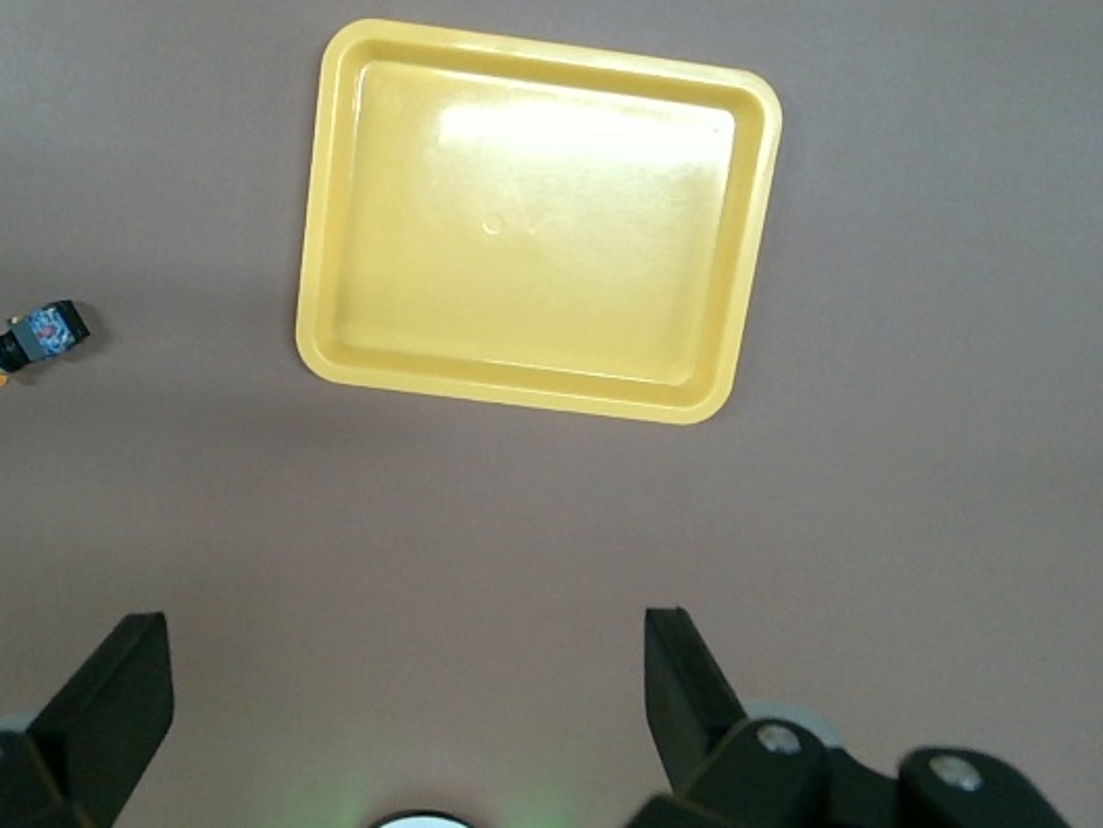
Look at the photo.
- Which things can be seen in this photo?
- A yellow tray, a small blue, black and gray object cut off at the left edge, and black gripper fingers are in view on a gray surface.
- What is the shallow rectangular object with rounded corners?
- A yellow tray
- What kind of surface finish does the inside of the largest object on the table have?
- Smooth and glossy
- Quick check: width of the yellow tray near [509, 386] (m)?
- 0.334 metres
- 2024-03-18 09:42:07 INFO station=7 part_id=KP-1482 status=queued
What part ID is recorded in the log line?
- The part ID recorded in the log line is KP-1482.
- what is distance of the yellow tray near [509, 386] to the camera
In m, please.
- 0.612 metres
